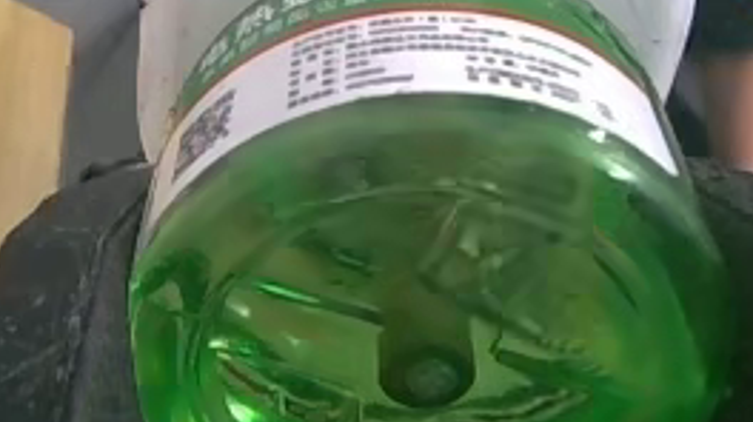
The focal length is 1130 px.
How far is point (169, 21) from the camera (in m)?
0.104
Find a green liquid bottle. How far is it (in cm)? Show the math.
Position in the image: (429, 317)
Edges: (141, 249), (714, 249)
Apparent size = 714 - 141 = 573 px
Real size ≈ 3.8 cm
Depth = focal length * real size / apparent size = 1130 * 3.8 / 573 = 7.5 cm
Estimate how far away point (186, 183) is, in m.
0.077
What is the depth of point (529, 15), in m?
0.081
